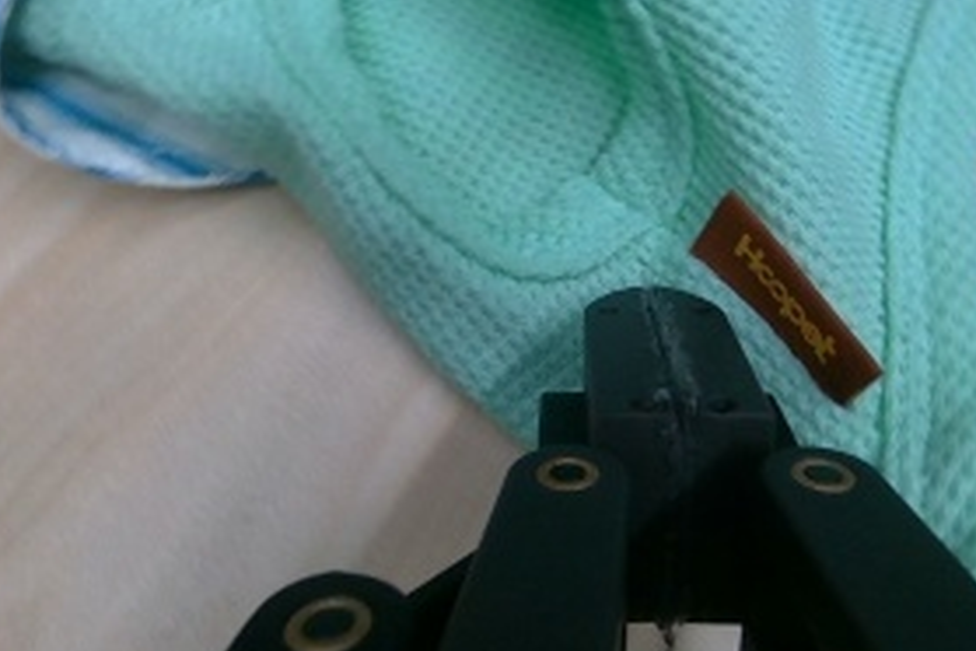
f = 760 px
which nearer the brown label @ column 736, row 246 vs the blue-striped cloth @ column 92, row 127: brown label
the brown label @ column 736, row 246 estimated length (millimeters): 28
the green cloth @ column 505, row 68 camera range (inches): 4.2
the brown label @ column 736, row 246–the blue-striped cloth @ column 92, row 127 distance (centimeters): 10.1
